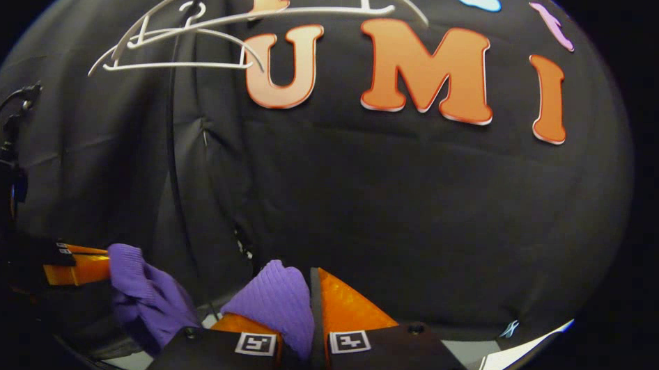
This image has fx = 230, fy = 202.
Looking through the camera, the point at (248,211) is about 102 centimetres away.
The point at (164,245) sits 77 centimetres from the camera.
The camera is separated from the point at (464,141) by 52 centimetres.
